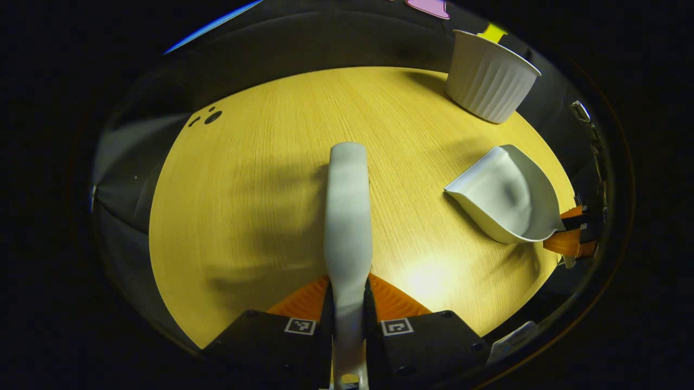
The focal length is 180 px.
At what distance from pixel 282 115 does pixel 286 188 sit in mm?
153

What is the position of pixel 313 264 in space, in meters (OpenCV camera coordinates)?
(-0.033, 0.071, 0.157)

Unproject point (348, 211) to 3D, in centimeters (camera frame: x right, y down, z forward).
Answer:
(0.1, 0.9, 11.5)

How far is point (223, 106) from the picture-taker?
0.847 ft

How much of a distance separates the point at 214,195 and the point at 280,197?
0.104m

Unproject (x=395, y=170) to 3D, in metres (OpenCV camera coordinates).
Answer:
(0.057, -0.039, 0.195)

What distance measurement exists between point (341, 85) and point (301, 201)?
0.270 metres

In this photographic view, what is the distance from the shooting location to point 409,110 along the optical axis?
239mm

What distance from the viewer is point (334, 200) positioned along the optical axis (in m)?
0.122

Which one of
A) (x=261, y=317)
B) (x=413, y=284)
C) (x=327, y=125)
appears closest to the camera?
(x=261, y=317)

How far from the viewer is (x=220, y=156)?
0.207 m

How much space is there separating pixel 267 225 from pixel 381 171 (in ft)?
0.475

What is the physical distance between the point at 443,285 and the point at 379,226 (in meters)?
0.106

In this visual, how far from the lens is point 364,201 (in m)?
0.121

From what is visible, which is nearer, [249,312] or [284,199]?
[249,312]

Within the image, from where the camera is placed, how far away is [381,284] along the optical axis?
0.109m

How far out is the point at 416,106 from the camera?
244 mm

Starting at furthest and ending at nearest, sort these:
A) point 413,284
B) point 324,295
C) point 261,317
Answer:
1. point 413,284
2. point 324,295
3. point 261,317

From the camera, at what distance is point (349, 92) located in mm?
256

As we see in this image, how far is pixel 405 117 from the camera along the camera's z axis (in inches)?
9.11

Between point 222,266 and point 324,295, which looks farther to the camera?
point 222,266

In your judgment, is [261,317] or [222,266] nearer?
[261,317]

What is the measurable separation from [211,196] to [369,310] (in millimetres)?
237
